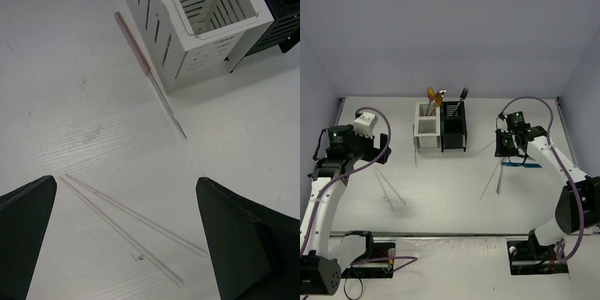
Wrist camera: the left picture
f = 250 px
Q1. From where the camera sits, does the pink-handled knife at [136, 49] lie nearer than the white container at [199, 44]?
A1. No

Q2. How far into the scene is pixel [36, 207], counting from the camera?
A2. Approx. 11.8 centimeters

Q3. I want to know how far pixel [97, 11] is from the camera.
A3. Approx. 39.7 centimeters

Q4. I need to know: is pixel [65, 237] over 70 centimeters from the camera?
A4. No

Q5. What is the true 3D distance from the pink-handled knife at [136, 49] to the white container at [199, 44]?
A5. Approx. 15.5 centimeters

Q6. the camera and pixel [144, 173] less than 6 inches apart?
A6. No

